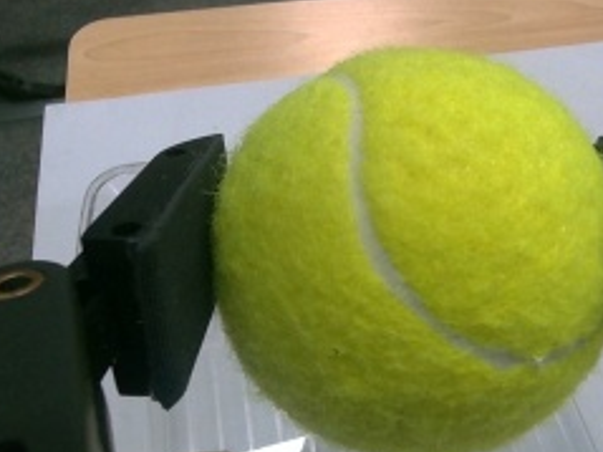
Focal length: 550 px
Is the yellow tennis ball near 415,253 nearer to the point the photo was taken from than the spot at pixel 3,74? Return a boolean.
True

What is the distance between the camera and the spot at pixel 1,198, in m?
About 1.126 meters

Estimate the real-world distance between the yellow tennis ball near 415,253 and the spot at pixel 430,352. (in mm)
About 14 millimeters

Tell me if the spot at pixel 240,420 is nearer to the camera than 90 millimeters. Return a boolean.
False

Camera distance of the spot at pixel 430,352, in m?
About 0.074 meters

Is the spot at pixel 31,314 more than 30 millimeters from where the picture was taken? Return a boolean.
True

